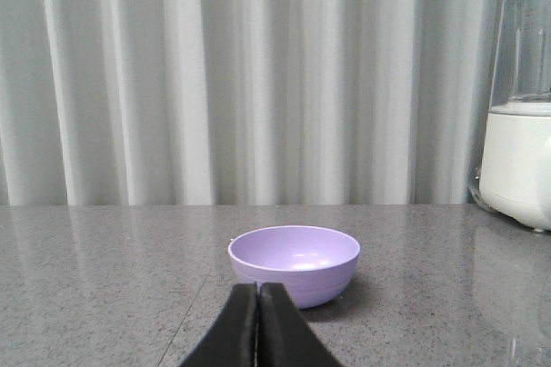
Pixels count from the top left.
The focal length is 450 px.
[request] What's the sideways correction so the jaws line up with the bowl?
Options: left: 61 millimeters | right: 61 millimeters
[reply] right: 61 millimeters
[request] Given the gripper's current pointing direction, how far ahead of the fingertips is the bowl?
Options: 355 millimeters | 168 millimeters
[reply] 355 millimeters
